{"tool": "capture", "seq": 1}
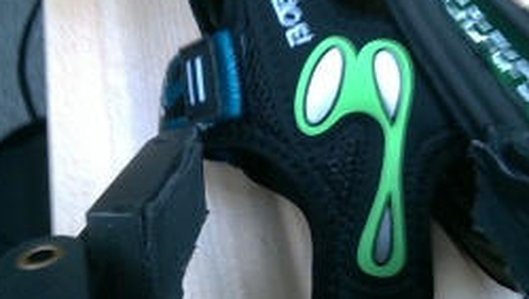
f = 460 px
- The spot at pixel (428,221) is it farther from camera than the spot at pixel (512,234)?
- Yes.
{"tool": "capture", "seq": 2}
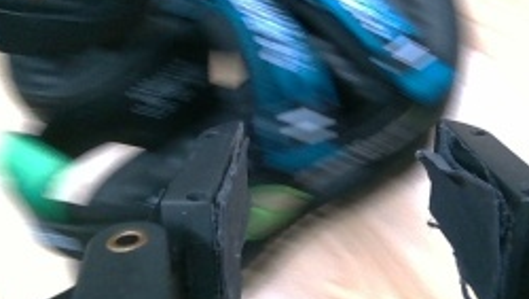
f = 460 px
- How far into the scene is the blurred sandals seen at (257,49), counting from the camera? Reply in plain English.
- It's 0.153 m away.
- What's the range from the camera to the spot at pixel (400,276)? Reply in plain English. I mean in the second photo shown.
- Depth: 0.179 m.
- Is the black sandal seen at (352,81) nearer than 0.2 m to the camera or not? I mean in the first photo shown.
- Yes.
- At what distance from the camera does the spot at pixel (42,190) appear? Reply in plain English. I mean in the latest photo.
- Estimated at 0.168 m.
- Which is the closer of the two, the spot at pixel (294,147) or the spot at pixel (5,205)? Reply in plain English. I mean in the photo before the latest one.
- The spot at pixel (294,147) is closer.
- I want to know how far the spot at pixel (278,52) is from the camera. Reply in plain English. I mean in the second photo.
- Its depth is about 0.155 m.
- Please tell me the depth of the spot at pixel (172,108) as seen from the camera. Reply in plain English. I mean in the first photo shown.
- Maybe 0.102 m.
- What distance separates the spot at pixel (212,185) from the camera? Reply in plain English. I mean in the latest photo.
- About 0.077 m from the camera.
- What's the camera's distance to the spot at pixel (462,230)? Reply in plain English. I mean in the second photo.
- I'd estimate 0.087 m.
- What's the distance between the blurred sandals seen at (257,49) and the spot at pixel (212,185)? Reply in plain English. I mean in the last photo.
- Looks like 0.086 m.
